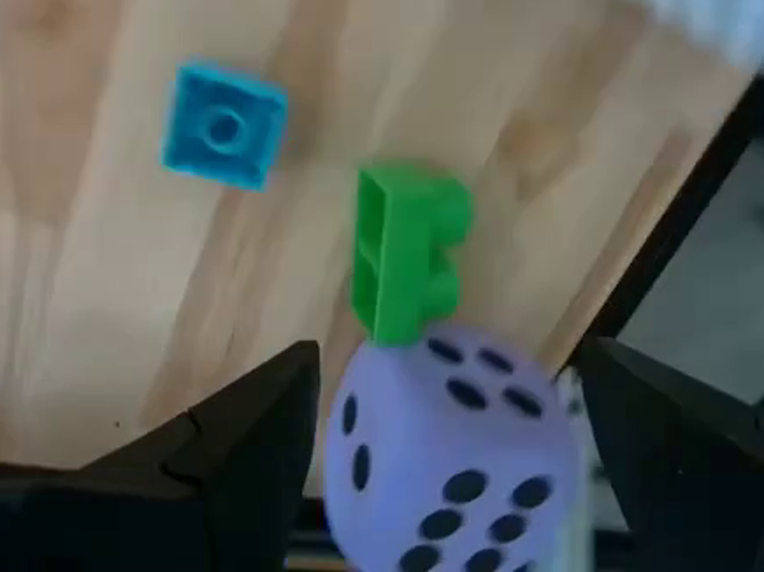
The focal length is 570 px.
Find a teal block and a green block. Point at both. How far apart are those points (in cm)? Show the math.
Teal block: at (227, 121), depth ≈ 17.4 cm
Green block: at (404, 253), depth ≈ 19.8 cm
Difference across the image ≈ 6.7 cm
Depth difference = 19.8 - 17.4 = 2.4 cm
Straight-line distance = √(difference across the image² + depth difference²) = √(6.7² + 2.4²) = 7.1 cm
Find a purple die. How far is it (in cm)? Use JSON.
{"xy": [445, 457], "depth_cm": 18.6}
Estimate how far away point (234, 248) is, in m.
0.216
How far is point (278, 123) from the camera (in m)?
0.176
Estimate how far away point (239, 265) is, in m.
0.220
